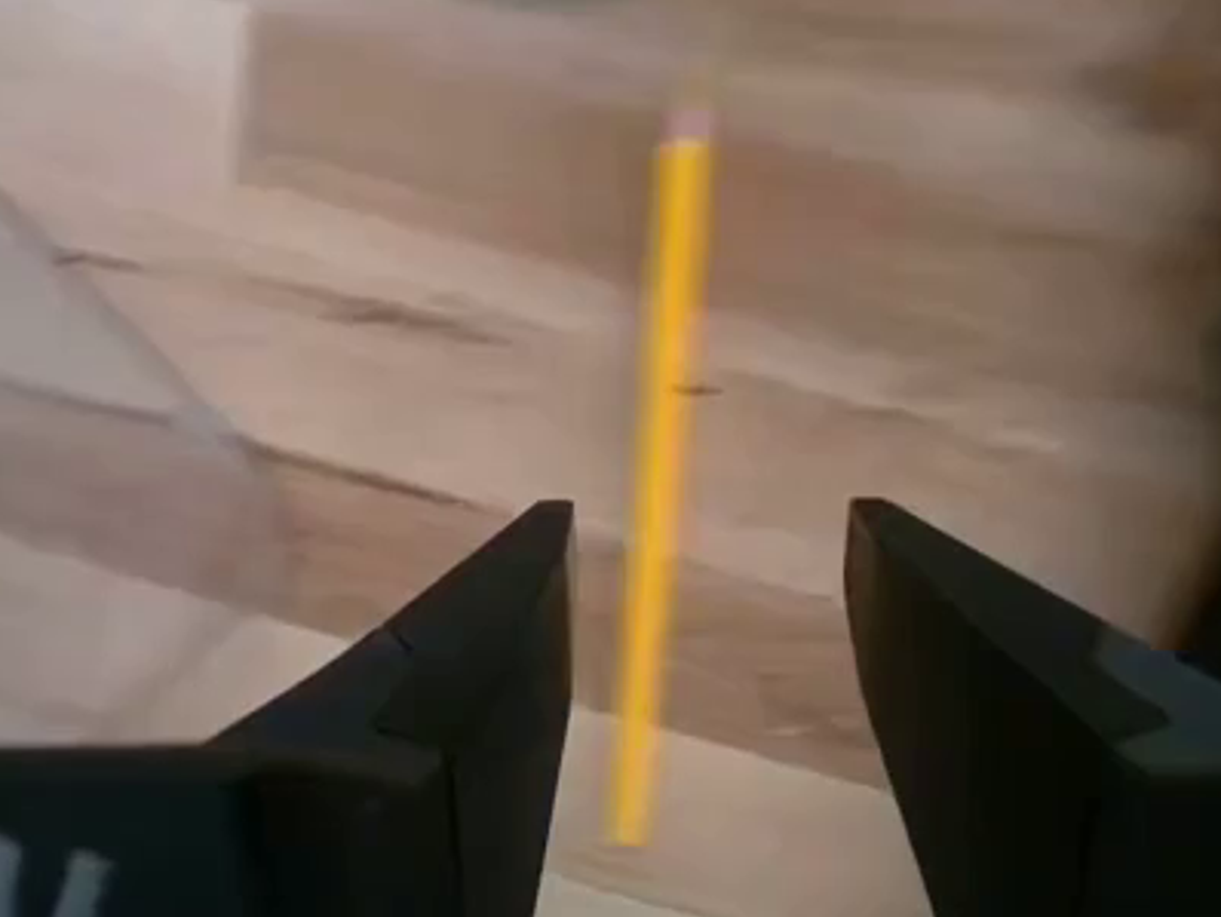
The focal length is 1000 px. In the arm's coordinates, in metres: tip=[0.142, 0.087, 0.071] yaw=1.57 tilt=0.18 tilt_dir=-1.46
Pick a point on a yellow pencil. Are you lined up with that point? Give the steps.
Yellow pencil: at (682, 194)
Going straight down, the gripper lands at: (768, 294)
Error right in the picture ≈ -0.017 m
Error up in the picture ≈ 0.019 m
Picture right, in the arm's axes = (cos(yaw), sin(yaw)) = (cos(1.57), sin(1.57)) = (0.001, 1.000)
Picture up, in the arm's axes = (-sin(yaw), cos(yaw)) = (-1.000, 0.001)
Move = error right × picture right + error up × picture up = -0.017 × (0.001, 1.000) + 0.019 × (-1.000, 0.001) = (-0.019, -0.017) m
New position = tip + move = (0.142, 0.087) + (-0.019, -0.017) = (0.123, 0.070) m
Distance to move = √((-0.019)² + (-0.017)²) = 0.025 m
Lined up (within 0.02 m)? 0.025 ≥ 0.02, so no
